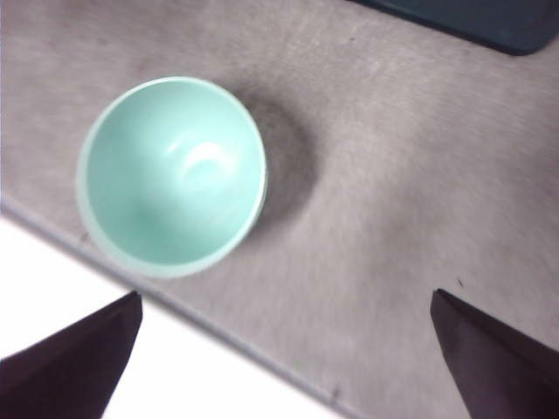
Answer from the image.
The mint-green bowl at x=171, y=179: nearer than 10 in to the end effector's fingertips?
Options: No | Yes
Yes
